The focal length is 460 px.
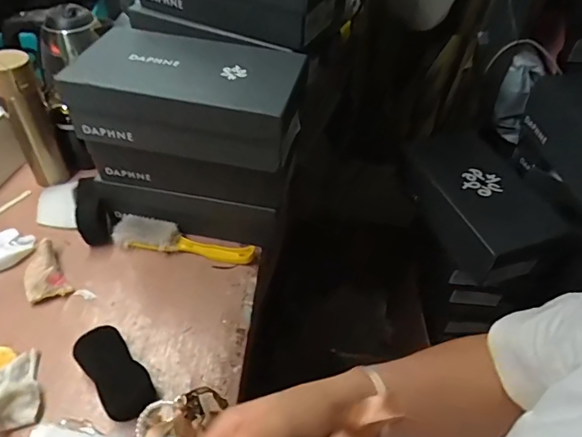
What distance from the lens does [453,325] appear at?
1.02 metres

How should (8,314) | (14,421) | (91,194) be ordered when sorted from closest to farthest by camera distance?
(14,421) → (8,314) → (91,194)

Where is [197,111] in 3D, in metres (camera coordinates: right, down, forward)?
(-0.118, -0.134, 0.578)

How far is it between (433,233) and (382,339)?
588mm

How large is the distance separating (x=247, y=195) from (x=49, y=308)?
0.34 meters

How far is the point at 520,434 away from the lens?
298 mm

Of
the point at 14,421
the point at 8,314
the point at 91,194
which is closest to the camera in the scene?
the point at 14,421

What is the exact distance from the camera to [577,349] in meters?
0.29

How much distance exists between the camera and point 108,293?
2.298 ft

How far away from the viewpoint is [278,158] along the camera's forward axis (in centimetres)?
59.8

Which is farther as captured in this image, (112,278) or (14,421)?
(112,278)

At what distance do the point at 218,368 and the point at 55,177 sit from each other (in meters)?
0.49

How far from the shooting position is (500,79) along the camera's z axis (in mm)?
964

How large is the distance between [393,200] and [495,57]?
361 mm

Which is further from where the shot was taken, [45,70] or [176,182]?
[45,70]

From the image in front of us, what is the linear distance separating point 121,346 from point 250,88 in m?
0.38

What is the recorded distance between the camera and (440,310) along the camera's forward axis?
3.257 ft

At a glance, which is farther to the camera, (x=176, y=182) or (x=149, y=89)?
(x=176, y=182)

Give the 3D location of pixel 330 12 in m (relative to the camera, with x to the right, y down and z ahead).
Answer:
(0.060, -0.311, 0.697)

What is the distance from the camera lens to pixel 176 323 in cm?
67.6

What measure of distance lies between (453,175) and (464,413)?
0.54m

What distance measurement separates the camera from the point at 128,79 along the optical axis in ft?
1.94

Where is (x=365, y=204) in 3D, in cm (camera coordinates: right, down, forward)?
(16.6, -3.1, 101.6)
